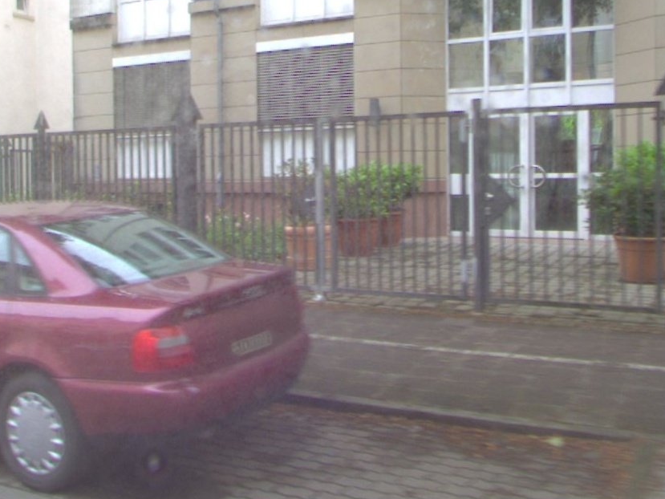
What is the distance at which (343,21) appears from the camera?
14740 millimetres

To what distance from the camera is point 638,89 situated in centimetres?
1290

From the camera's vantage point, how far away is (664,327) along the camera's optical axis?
7.32 meters

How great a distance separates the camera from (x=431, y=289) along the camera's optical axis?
8840mm

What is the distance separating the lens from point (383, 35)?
14378mm

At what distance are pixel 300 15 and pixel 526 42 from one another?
4.39m

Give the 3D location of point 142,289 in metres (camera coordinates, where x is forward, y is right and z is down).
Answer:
(4.05, -0.99, 0.20)

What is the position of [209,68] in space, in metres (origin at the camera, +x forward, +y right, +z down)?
(16.07, -2.57, -3.63)

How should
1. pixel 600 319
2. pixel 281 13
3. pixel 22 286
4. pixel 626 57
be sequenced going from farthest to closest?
pixel 281 13 > pixel 626 57 > pixel 600 319 > pixel 22 286

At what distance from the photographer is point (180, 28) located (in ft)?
54.4

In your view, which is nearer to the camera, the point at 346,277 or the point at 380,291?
the point at 380,291

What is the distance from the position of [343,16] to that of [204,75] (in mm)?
3270

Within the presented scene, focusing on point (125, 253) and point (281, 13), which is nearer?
point (125, 253)

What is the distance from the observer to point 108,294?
3982mm

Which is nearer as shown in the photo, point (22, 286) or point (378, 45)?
point (22, 286)

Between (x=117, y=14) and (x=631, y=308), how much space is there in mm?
13241

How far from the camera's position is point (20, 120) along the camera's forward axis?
25484mm

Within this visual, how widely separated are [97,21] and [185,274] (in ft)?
47.9

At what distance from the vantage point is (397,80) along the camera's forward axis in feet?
47.1

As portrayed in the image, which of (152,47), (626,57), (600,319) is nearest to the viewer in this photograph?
(600,319)

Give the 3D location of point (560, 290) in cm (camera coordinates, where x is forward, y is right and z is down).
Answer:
(918, 255, 43)

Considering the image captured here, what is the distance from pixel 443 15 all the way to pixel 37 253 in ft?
38.1

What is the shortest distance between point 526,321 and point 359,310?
65.4 inches
